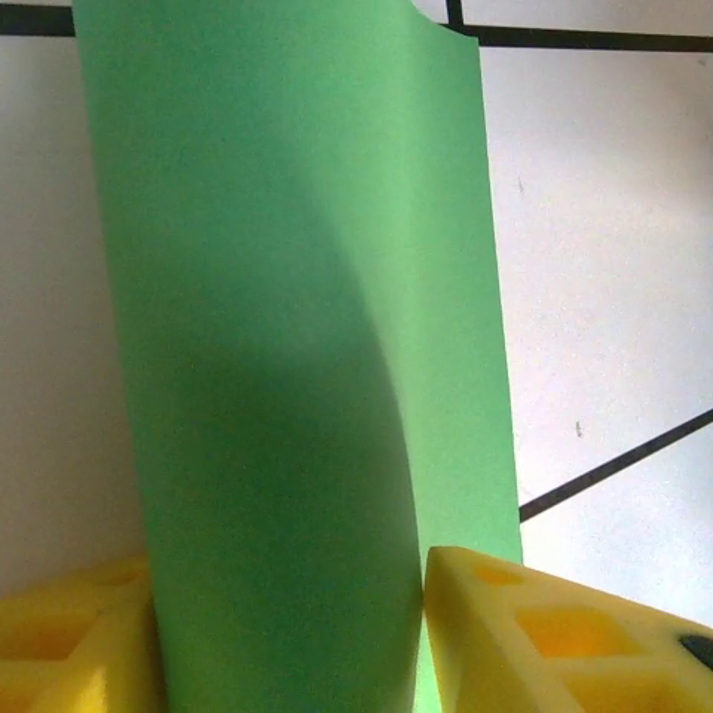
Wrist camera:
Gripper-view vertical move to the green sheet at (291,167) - Up.
